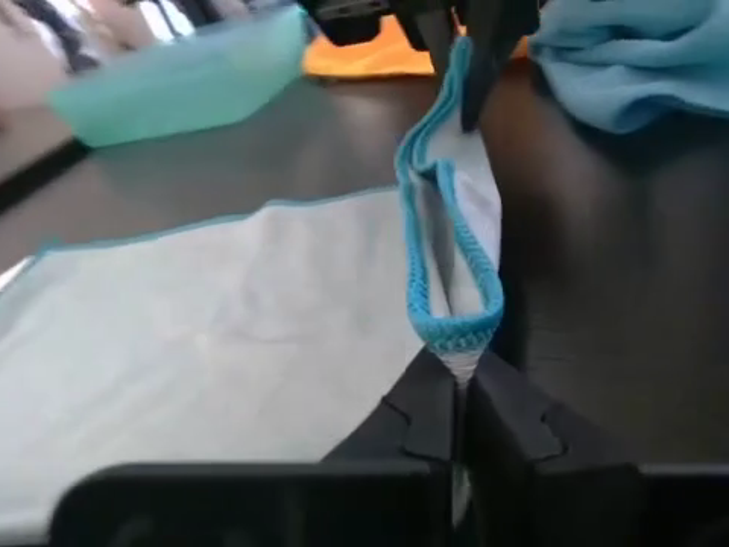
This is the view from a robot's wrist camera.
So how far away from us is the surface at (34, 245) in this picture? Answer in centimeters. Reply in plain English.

Around 41.3 cm.

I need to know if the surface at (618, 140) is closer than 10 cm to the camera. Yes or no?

No.

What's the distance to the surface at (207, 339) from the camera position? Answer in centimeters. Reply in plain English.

I'd estimate 23.2 cm.

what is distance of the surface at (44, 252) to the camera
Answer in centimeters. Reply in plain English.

Roughly 38.4 cm.

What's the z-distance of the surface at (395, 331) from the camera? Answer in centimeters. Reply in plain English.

Looks like 19.5 cm.

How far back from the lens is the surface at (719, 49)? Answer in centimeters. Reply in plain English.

Maybe 24.3 cm.

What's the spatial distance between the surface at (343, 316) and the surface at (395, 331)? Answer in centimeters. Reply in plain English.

Close to 2.8 cm.

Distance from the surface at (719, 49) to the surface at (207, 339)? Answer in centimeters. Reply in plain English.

Best guess: 30.0 cm.

